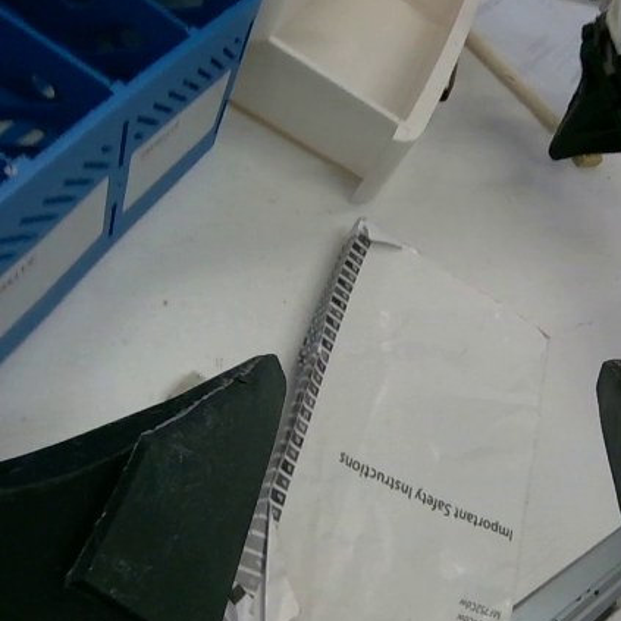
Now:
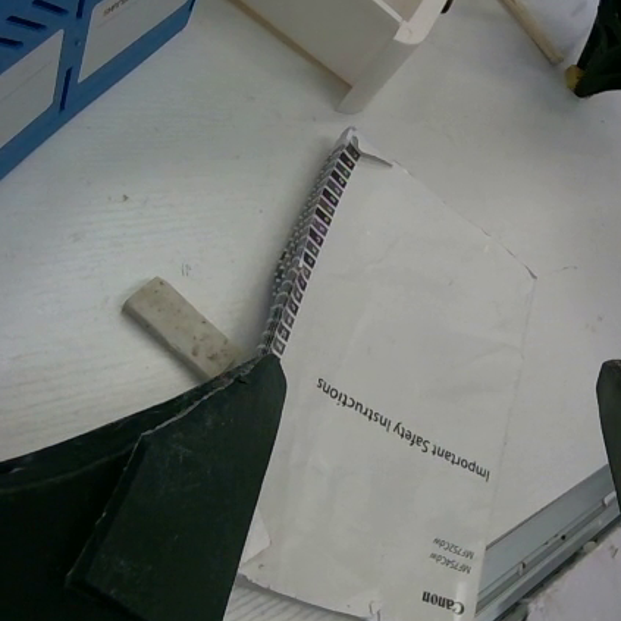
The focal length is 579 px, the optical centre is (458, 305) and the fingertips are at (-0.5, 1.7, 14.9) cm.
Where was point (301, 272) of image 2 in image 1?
[320, 356]
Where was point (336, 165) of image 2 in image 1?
[349, 254]
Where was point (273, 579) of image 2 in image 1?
out of view
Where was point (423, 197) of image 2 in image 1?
[432, 274]
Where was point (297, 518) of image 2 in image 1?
[325, 587]
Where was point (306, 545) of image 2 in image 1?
[334, 611]
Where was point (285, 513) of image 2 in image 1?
[314, 582]
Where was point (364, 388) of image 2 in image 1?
[385, 458]
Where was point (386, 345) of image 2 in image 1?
[405, 416]
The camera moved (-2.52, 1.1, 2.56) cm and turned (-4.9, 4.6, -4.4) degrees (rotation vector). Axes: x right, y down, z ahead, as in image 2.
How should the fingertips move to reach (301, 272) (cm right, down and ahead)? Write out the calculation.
In image 1: (320, 356)
Lens distortion: small
Without the rotation = (320, 356) rotated by (4.9, -4.6, 4.4) degrees = (269, 294)
Parallax in x = 269 - 301 = -32 px
Pixels from centre = 269 - 458 = -189 px
Depth = (focal length * move right - pixels from centre * move ahead) / parallax = (579 * (-2.52) - (-189) * 2.56) / (-32) = (-1459.08 - (-483.84)) / (-32) = -975.24 / (-32) = 30.5 cm
Right of the camera = (x - centre x) * depth / focal length = (301 - 458) * 30.5 / 579 = -8.3 cm
Down from the camera = (y - centre y) * depth / focal length = (272 - 305) * 30.5 / 579 = -1.7 cm
Offset = (right, down, depth) - fingertips = (-8.3, -1.7, 30.5) - (-0.5, 1.7, 14.9) = (-7.8, -3.4, 15.6) cm
Between the fingers? no
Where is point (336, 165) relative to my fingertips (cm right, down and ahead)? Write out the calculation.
In image 1: (349, 254)
Lens distortion: small
Without the rotation = (349, 254) rotated by (4.9, -4.6, 4.4) degrees = (305, 192)
Parallax in x = 305 - 336 = -31 px
Pixels from centre = 305 - 458 = -153 px
Depth = (focal length * move right - pixels from centre * move ahead) / parallax = (579 * (-2.52) - (-153) * 2.56) / (-31) = (-1459.08 - (-391.68)) / (-31) = -1067.4 / (-31) = 34.4 cm
Right of the camera = (x - centre x) * depth / focal length = (336 - 458) * 34.4 / 579 = -7.2 cm
Down from the camera = (y - centre y) * depth / focal length = (165 - 305) * 34.4 / 579 = -8.3 cm
Offset = (right, down, depth) - fingertips = (-7.2, -8.3, 34.4) - (-0.5, 1.7, 14.9) = (-6.7, -10.0, 19.5) cm
Between the fingers? no
